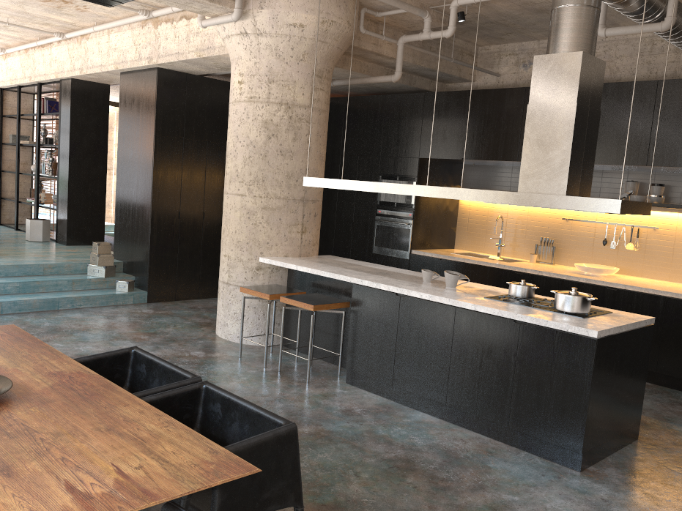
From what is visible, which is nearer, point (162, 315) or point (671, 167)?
point (671, 167)

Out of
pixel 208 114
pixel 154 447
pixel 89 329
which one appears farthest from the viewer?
pixel 208 114

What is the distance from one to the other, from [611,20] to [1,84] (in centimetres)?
1023

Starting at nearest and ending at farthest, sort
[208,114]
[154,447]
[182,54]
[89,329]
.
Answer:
1. [154,447]
2. [89,329]
3. [182,54]
4. [208,114]

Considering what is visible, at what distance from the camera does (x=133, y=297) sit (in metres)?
8.35

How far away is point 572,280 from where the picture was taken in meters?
7.14

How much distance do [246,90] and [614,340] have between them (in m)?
4.24

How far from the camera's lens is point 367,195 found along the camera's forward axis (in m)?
9.24

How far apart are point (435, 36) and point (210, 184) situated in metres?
3.73

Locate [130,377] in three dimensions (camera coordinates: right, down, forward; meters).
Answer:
(-1.19, 0.69, 3.66)

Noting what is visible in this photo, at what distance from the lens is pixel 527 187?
477 cm

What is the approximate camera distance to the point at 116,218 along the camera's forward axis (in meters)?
9.05

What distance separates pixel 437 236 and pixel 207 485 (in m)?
7.32

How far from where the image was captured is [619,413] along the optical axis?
4592mm

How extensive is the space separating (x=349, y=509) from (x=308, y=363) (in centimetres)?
221

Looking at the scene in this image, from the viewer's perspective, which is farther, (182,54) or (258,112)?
(182,54)

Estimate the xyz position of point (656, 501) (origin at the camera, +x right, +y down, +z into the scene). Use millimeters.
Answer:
(1909, 1486, 3915)

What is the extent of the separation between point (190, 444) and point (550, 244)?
6.73 meters

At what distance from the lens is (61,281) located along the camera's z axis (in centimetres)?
801

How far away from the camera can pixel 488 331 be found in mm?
4701

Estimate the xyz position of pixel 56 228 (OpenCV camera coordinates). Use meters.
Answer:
(-4.55, -0.44, 10.40)

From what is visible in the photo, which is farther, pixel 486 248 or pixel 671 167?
pixel 486 248

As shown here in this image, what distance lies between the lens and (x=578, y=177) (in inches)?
184
